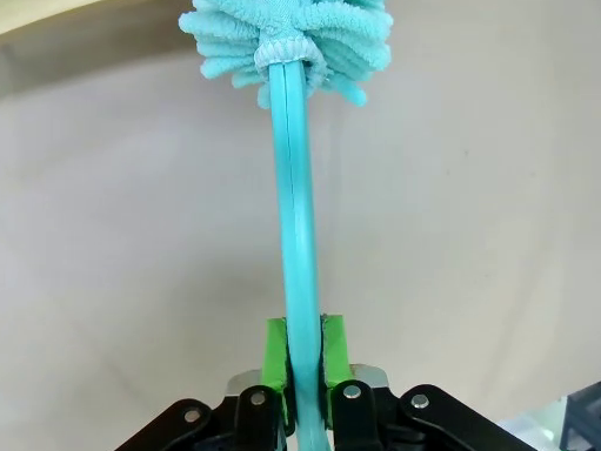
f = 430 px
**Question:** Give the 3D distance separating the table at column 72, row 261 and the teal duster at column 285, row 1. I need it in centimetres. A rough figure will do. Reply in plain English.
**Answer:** The straight-line distance between the table at column 72, row 261 and the teal duster at column 285, row 1 is 33 centimeters.

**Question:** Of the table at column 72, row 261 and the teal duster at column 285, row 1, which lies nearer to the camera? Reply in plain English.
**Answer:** From the camera's viewpoint, the closer of the table at column 72, row 261 and the teal duster at column 285, row 1 is the teal duster.

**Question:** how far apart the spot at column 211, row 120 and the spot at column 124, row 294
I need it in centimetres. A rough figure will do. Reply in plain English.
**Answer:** From the spot at column 211, row 120 to the spot at column 124, row 294 it is 17 centimeters.

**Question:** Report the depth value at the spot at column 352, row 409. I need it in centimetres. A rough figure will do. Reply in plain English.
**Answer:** Along the camera's viewing axis, the spot at column 352, row 409 is 10 centimeters out.

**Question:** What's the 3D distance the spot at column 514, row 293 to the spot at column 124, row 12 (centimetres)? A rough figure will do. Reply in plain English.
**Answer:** Between the spot at column 514, row 293 and the spot at column 124, row 12, the distance is 46 centimeters.

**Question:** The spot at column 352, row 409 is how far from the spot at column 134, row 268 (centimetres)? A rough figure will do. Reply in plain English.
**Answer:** Measured point to point, the spot at column 134, row 268 and the spot at column 352, row 409 are 30 centimeters apart.

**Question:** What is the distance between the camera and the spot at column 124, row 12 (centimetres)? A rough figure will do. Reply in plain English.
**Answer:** Relative to the camera, the spot at column 124, row 12 sits at a depth of 33 centimeters.

